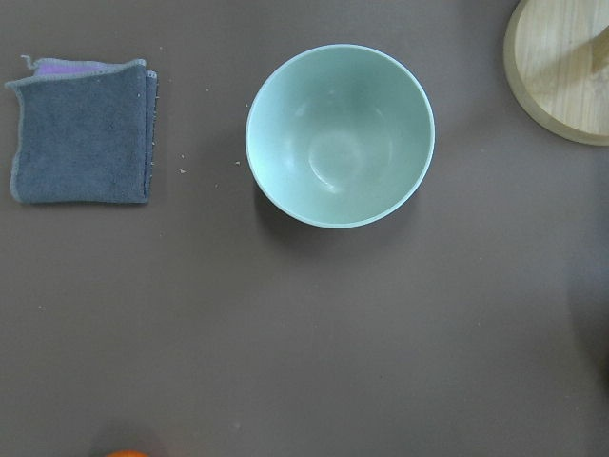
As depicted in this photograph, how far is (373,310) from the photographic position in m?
0.356

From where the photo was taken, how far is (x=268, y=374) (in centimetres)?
36.1

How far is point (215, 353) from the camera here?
0.367 metres

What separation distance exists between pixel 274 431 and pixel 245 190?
0.200 meters

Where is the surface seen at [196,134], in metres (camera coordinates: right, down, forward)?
(-0.096, -0.081, 0.386)

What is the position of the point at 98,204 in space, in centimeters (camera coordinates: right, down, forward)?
(-18.4, -2.0, 39.1)

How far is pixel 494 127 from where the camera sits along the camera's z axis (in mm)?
358

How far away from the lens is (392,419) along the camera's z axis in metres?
0.346

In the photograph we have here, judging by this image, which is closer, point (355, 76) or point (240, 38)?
point (355, 76)

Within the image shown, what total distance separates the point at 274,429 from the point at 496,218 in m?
0.246

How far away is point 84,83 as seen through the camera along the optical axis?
393mm

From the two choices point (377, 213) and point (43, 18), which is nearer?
point (377, 213)

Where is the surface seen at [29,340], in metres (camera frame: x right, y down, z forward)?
(-0.243, 0.100, 0.387)

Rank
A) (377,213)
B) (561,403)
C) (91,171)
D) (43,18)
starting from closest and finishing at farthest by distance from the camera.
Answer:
1. (377,213)
2. (561,403)
3. (91,171)
4. (43,18)

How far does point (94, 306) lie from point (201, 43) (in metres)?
0.250

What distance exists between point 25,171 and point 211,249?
0.182 meters

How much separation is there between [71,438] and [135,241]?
17.6 cm

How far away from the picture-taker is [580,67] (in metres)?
0.343

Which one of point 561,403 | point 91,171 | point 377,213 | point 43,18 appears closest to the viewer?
point 377,213

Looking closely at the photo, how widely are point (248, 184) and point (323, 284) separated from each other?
0.347 feet

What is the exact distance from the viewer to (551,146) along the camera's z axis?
35.1 cm

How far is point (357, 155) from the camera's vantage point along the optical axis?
1.183ft

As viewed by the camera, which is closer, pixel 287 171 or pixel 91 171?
pixel 287 171
